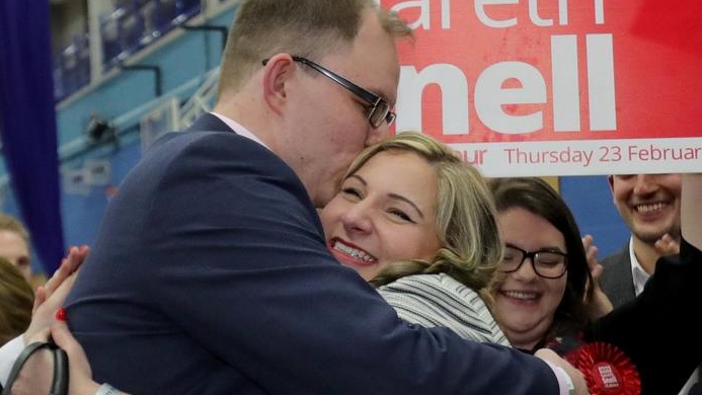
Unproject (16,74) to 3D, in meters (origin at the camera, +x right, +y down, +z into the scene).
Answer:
(-2.03, -0.75, 7.56)

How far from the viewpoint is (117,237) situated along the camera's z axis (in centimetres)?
155

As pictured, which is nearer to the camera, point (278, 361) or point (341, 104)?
point (278, 361)

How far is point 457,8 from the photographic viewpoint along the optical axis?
246 centimetres

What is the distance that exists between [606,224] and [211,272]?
4170 mm

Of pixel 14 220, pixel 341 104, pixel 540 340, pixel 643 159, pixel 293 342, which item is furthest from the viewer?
pixel 14 220

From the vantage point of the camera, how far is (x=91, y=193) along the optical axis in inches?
575

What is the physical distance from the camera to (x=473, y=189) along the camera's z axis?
6.44 feet

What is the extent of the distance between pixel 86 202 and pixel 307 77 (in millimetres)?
13319

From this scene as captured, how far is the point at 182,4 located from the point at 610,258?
10164mm

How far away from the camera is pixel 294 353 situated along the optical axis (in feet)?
4.80

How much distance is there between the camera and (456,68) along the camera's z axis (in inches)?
96.5

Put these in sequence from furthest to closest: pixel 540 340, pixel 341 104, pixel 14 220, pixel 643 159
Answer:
pixel 14 220 → pixel 540 340 → pixel 643 159 → pixel 341 104

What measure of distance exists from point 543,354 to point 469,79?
0.83 meters

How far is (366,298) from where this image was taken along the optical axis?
4.87 ft

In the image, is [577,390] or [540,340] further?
[540,340]

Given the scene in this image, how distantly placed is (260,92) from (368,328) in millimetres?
451

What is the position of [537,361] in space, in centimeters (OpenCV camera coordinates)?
(24, 21, 160)

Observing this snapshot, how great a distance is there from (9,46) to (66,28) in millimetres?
10412

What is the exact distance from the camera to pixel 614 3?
241 cm

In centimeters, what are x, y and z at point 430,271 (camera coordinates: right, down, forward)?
(12, 11, 182)

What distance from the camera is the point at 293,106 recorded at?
5.76ft

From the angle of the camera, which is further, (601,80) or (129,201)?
(601,80)
